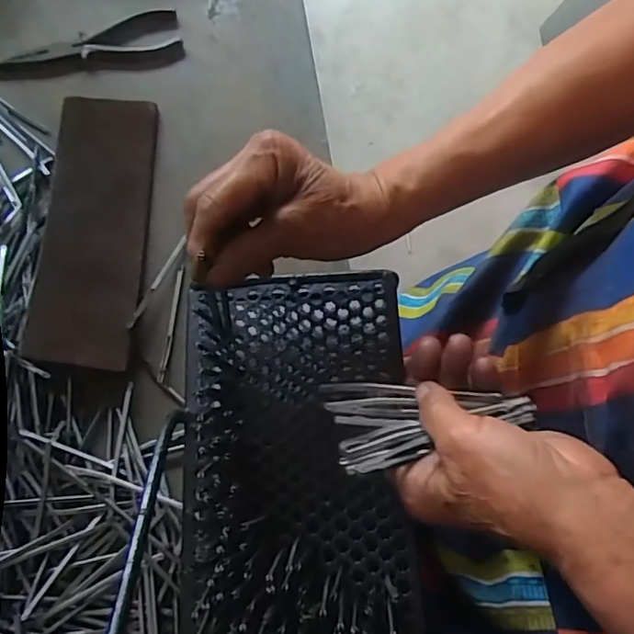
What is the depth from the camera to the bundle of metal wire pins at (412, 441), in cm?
31.7
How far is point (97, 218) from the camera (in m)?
0.47
